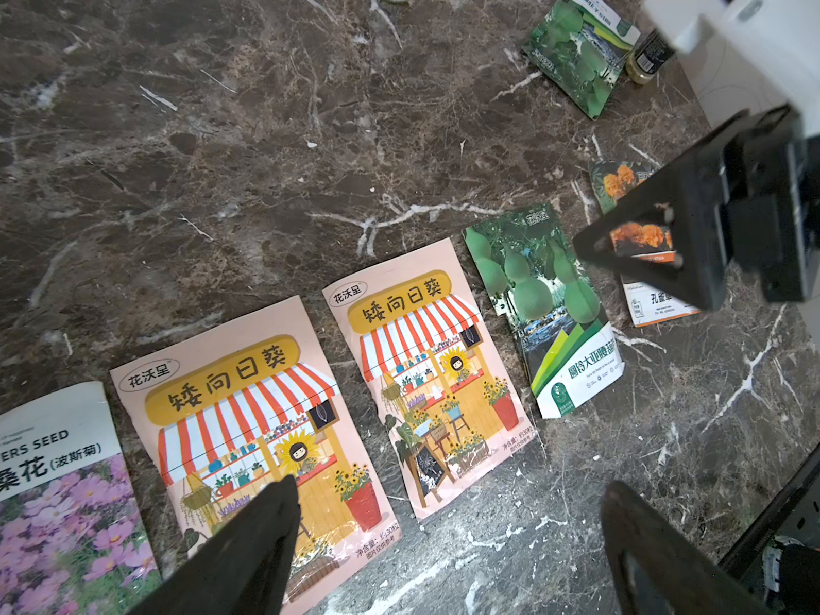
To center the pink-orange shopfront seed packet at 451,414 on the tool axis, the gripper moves 0.005 m to the right and 0.103 m down.
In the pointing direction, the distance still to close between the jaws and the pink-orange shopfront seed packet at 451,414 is 0.141 m.
